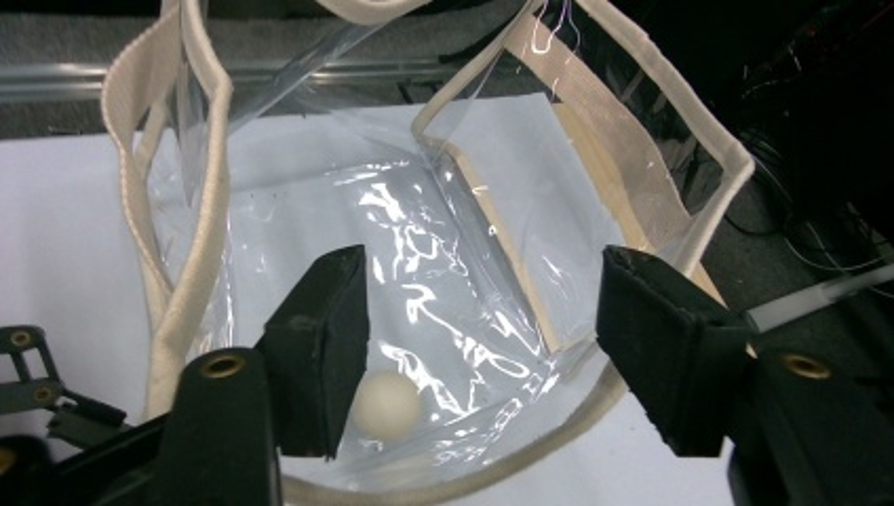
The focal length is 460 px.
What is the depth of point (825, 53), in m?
1.42
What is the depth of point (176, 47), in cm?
17.9
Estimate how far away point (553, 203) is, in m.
0.41
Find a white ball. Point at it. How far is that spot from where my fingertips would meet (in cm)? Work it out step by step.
Where the fingertips would meet: at (482, 279), depth ≈ 11.2 cm
White ball: at (389, 403), depth ≈ 29.5 cm
Forward = object depth - fingertip depth = 29.5 - 11.2 = 18.3 cm
Right of the fingertips ≈ -4.6 cm
Down from the fingertips ≈ 9.1 cm
Total distance = √(forward² + right² + down²) = √(18.3² + (-4.6)² + 9.1²) = 20.9 cm
